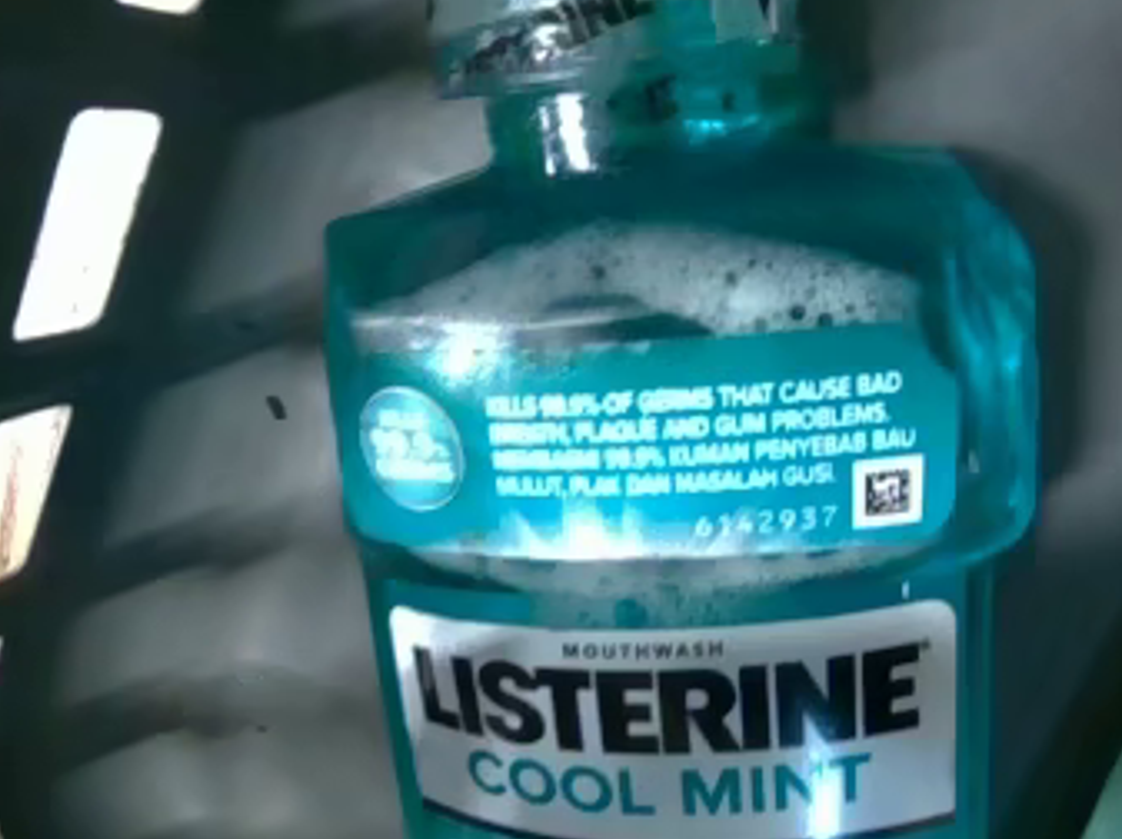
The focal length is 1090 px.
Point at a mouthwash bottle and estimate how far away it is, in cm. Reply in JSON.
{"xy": [684, 337], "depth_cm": 8.7}
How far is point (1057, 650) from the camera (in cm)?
13.0
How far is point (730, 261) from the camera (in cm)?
8.6
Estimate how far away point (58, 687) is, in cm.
15.3
